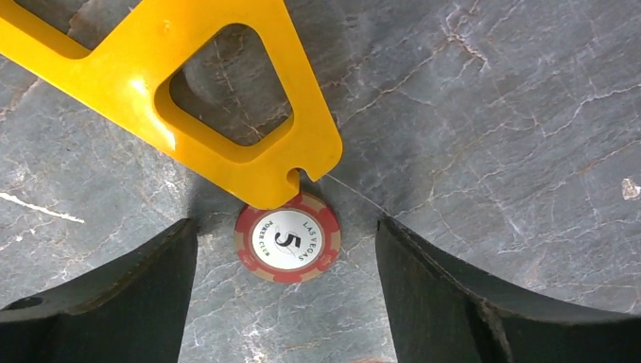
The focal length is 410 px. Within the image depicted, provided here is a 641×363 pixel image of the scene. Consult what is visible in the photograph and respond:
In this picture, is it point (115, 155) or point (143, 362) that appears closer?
point (143, 362)

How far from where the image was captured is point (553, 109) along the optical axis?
0.458ft

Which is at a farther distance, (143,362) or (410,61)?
(410,61)

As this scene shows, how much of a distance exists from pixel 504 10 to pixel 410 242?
74mm

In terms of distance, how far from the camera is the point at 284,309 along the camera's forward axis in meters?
0.169

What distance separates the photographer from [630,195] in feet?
0.510

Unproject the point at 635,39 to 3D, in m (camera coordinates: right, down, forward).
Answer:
(0.096, -0.044, 0.132)

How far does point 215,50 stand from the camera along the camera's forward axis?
4.87 inches

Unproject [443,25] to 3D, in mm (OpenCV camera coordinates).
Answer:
(37, -47, 125)

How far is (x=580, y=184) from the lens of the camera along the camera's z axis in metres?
0.152

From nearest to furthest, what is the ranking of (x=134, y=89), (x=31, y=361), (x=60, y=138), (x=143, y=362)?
1. (x=31, y=361)
2. (x=143, y=362)
3. (x=134, y=89)
4. (x=60, y=138)

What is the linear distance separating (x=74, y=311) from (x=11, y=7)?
0.095 metres

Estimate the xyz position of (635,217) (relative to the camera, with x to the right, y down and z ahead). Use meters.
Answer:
(0.117, 0.013, 0.160)

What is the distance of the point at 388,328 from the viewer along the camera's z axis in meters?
0.177

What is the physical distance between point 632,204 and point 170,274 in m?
0.163

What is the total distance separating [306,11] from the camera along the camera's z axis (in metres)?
0.121

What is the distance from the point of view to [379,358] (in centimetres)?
18.4

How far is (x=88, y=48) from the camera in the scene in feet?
0.393

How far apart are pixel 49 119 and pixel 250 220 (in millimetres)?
75

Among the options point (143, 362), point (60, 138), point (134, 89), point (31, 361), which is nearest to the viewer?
point (31, 361)

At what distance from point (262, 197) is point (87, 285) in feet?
0.191

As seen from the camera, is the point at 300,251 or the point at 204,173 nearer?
the point at 204,173

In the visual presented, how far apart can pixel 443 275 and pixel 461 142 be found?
0.064m
